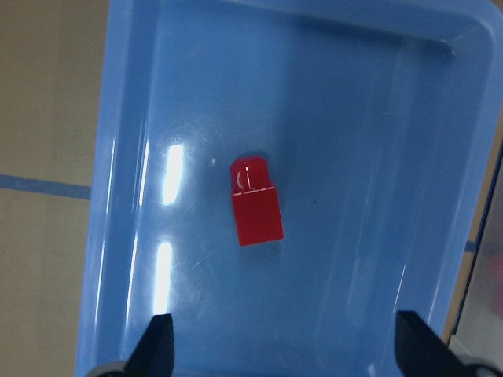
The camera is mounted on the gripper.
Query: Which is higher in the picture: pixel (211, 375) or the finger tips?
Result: The finger tips.
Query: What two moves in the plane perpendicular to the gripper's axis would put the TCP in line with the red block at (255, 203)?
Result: 0.012 meters to the left and 0.037 meters up.
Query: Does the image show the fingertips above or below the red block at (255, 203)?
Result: Below.
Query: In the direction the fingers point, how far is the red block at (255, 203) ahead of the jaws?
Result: Roughly 0.095 meters.
